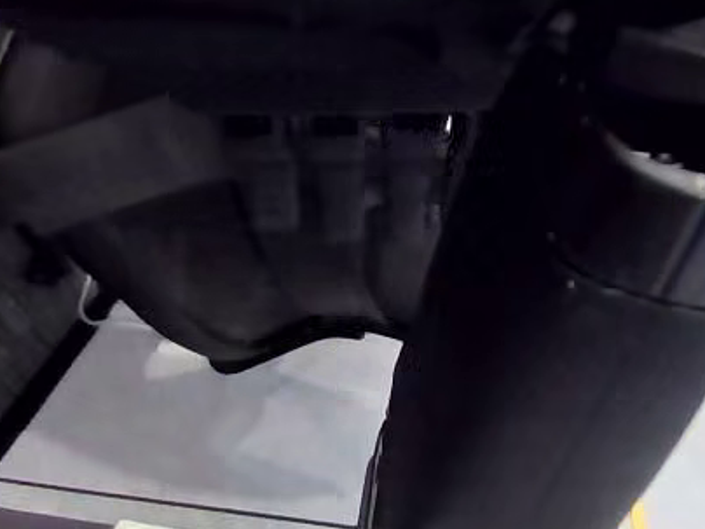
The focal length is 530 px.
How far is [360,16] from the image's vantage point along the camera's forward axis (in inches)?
2.21

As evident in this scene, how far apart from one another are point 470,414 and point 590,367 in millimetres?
17

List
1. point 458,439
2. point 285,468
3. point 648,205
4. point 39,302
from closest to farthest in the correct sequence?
point 648,205, point 458,439, point 285,468, point 39,302

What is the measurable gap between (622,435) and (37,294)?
1.197 meters

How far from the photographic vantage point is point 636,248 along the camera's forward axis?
4.6 centimetres

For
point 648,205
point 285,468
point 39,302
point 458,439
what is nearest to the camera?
point 648,205

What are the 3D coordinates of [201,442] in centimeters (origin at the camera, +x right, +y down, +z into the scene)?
(-24.8, 29.9, 92.5)

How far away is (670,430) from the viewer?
0.057 meters

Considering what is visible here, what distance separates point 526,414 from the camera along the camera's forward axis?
0.059 meters

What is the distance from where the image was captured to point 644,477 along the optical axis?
0.203ft

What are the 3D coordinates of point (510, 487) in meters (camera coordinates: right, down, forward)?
(0.020, 0.028, 0.064)

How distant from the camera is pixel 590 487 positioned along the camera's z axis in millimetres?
61

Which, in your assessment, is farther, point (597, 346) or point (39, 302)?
point (39, 302)

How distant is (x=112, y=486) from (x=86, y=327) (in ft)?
1.315

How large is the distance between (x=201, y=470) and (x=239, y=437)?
7.4 centimetres

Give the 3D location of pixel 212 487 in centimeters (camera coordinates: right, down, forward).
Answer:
(-21.5, 34.9, 85.9)

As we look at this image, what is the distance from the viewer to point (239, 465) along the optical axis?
2.877 ft

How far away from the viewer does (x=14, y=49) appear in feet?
1.632

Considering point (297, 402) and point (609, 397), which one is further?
point (297, 402)

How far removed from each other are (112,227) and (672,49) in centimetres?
48.6

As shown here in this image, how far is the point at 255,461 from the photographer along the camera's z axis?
2.877ft

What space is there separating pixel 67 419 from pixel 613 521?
1127 millimetres
